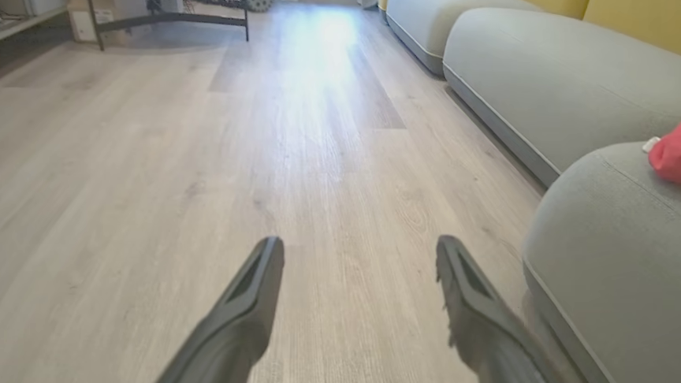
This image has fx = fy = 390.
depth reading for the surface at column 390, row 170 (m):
1.135
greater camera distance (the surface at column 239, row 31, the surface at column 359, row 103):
surface at column 239, row 31
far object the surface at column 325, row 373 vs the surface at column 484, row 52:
surface at column 484, row 52
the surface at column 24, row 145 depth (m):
1.142
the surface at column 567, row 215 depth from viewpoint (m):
0.559
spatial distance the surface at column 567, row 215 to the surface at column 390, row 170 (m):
0.618
